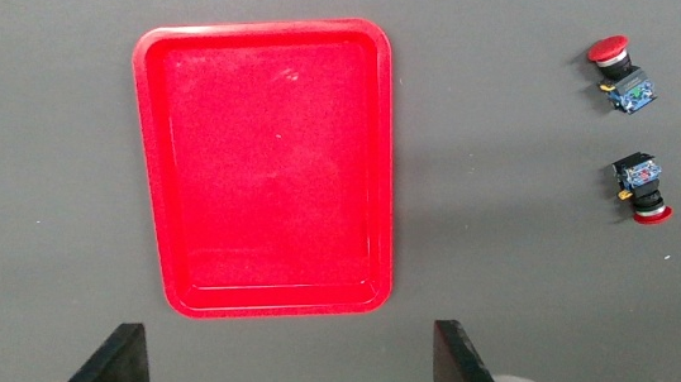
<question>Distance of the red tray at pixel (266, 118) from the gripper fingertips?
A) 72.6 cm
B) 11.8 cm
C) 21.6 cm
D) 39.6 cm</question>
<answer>D) 39.6 cm</answer>
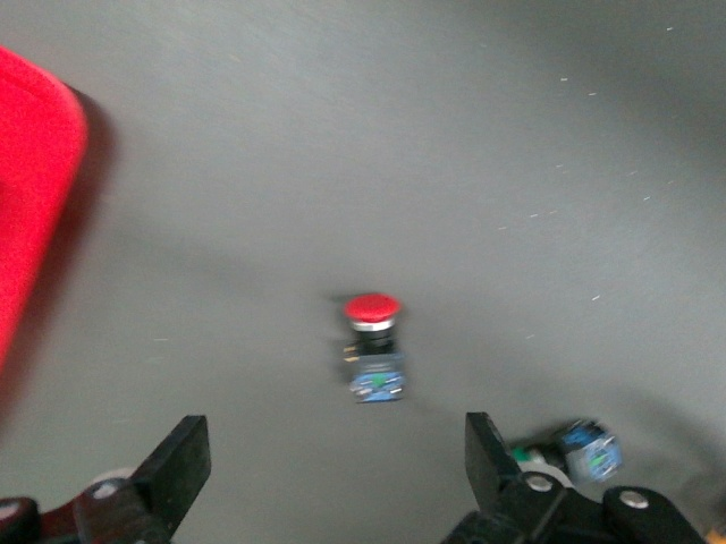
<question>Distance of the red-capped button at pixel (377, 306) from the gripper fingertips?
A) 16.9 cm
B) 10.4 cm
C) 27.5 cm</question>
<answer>A) 16.9 cm</answer>
